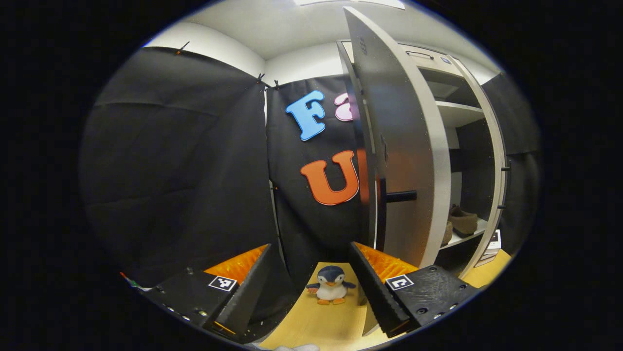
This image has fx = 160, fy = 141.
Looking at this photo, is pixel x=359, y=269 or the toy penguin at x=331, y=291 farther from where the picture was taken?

My answer is the toy penguin at x=331, y=291.

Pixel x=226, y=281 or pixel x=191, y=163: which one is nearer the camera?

Pixel x=226, y=281, by the look of it.

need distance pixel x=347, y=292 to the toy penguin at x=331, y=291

Around 10.2 cm, point to point.

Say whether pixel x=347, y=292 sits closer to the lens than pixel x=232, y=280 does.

No.

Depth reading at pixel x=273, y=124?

The camera is 88.0 cm from pixel x=273, y=124.

